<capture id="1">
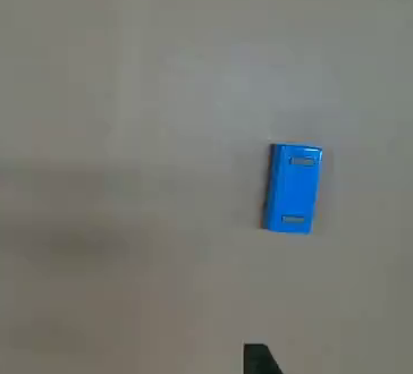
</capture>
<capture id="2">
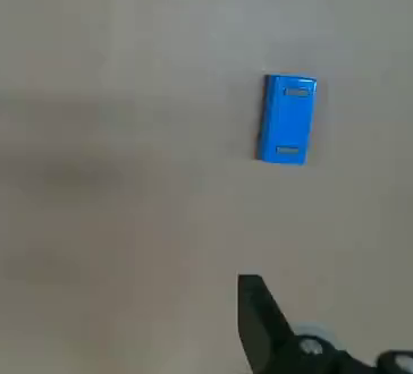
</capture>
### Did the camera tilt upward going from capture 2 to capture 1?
Yes

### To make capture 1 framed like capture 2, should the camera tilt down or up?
Down

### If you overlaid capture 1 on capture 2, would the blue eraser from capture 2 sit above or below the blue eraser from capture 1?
Above

